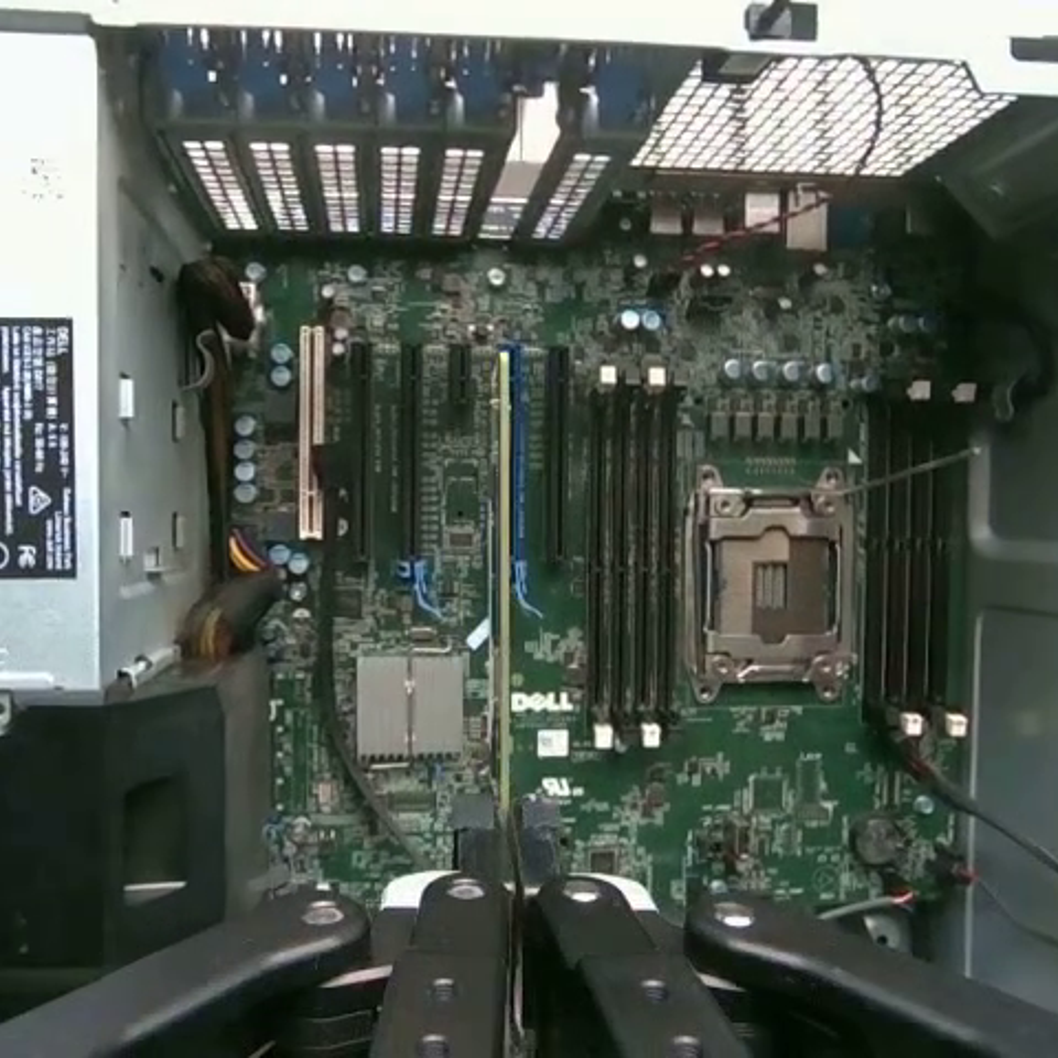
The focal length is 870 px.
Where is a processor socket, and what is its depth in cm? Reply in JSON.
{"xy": [770, 589], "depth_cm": 37.9}
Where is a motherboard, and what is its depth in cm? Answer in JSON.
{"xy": [633, 596], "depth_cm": 37.4}
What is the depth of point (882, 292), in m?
0.380
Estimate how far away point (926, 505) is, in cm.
38.4
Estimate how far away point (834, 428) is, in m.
0.374
